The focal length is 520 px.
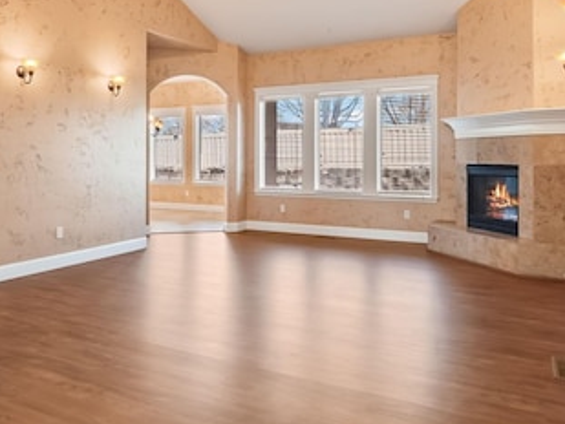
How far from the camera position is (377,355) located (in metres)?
3.50

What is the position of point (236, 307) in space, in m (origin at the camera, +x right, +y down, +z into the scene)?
(-0.40, 0.80, 4.49)

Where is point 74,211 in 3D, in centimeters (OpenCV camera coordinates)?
(-246, -2, 599)

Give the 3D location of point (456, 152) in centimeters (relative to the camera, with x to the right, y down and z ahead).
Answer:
(240, -86, 742)

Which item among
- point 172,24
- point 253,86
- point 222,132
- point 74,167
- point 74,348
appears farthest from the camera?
point 222,132

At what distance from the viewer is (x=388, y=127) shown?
26.9 ft

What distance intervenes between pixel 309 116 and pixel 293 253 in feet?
9.03

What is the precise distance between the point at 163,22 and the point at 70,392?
5.80 metres

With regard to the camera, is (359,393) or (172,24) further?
(172,24)

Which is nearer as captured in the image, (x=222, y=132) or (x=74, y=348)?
(x=74, y=348)

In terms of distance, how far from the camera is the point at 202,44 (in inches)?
321

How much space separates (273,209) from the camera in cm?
910

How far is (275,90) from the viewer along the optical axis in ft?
29.3

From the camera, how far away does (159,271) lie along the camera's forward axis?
19.0 ft

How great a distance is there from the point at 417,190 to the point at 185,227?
3.97 meters

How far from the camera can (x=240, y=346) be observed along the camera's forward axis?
141 inches

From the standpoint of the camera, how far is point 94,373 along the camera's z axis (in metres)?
3.08

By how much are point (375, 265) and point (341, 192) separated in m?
2.48

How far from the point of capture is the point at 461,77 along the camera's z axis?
6.97 meters

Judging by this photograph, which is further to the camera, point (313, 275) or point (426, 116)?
point (426, 116)

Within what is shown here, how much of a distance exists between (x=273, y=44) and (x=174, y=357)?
642cm

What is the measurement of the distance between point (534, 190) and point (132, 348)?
4.44 m

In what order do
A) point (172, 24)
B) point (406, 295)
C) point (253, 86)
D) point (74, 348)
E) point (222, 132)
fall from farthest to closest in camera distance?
1. point (222, 132)
2. point (253, 86)
3. point (172, 24)
4. point (406, 295)
5. point (74, 348)
